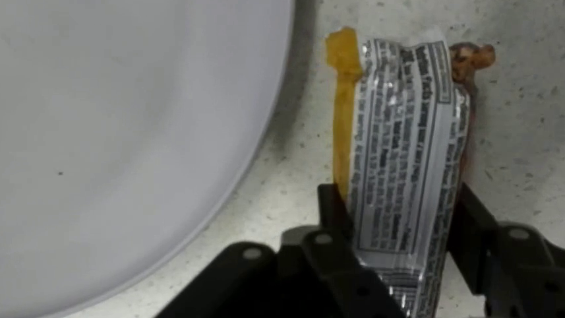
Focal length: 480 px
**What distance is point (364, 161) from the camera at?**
143 mm

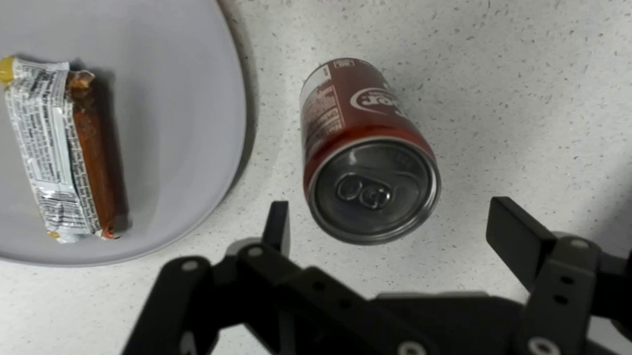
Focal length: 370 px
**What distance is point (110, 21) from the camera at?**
198 mm

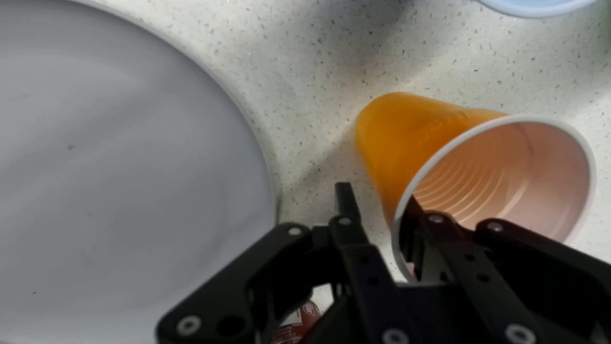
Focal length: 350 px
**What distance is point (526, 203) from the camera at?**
180 mm

